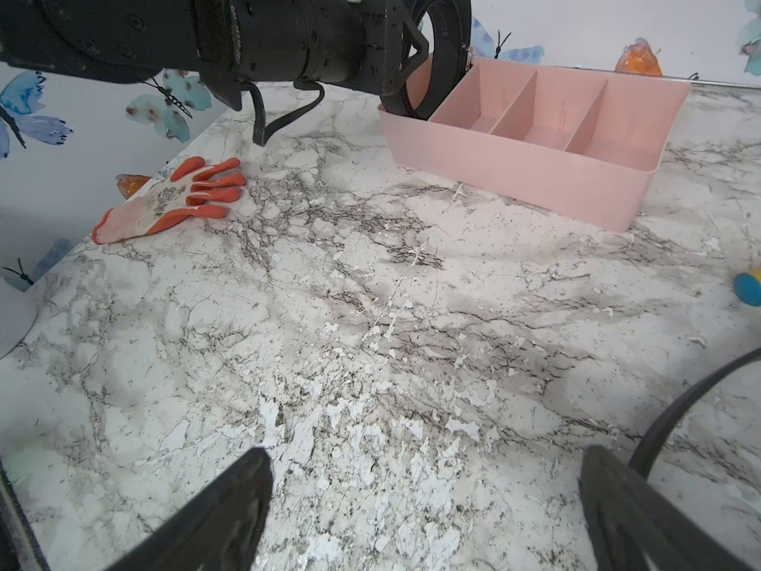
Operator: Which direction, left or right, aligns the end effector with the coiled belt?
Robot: Looks like right.
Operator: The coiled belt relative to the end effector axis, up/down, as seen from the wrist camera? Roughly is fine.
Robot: Target offset 0.13 m up.
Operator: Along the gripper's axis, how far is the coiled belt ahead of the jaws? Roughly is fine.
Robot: 0.35 m in the pointing direction.
